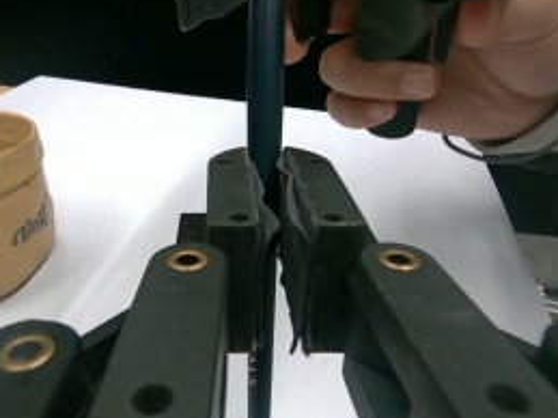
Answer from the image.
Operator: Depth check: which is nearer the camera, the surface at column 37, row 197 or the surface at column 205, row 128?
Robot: the surface at column 37, row 197
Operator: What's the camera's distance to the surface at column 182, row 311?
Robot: 6.3 cm
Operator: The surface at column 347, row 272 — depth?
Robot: 7.9 cm
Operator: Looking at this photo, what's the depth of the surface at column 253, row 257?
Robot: 8.1 cm
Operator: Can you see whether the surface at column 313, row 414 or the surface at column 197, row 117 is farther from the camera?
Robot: the surface at column 197, row 117
